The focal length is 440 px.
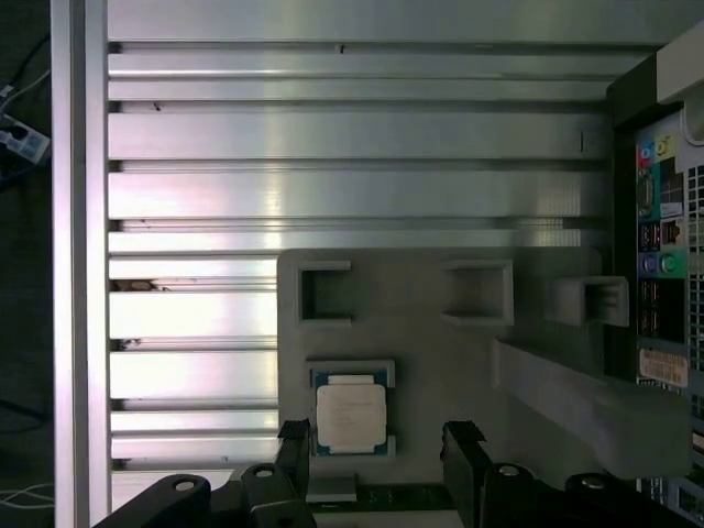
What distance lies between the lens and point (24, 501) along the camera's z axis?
3.524 feet

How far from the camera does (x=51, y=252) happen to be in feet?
3.464

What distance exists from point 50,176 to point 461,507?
1242 millimetres

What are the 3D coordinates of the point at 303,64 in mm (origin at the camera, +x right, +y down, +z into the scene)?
(-33, -137, 289)

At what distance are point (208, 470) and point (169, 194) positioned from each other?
18.5 centimetres

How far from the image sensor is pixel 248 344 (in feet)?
0.945

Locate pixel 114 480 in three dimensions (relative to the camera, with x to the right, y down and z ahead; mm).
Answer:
(-156, 139, 284)

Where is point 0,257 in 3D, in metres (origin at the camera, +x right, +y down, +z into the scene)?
(-0.861, -0.028, 1.053)

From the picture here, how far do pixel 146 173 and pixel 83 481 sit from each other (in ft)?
0.679

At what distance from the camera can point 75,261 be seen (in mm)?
284

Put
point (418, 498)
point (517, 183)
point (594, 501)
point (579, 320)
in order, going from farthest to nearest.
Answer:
point (517, 183), point (418, 498), point (579, 320), point (594, 501)

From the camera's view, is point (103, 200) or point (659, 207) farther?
point (103, 200)

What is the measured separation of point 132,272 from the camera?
0.286 metres

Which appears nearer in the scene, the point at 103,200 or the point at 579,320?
the point at 579,320

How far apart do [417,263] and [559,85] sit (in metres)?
0.156

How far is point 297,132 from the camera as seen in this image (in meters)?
0.288

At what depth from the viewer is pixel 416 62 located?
29.1cm

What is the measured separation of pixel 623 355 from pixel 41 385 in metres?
1.244

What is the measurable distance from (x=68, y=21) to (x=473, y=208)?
0.295 metres

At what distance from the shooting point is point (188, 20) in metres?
0.286

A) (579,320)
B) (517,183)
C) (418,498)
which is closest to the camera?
(579,320)

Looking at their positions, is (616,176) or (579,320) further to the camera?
(616,176)

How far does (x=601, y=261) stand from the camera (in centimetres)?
29.0
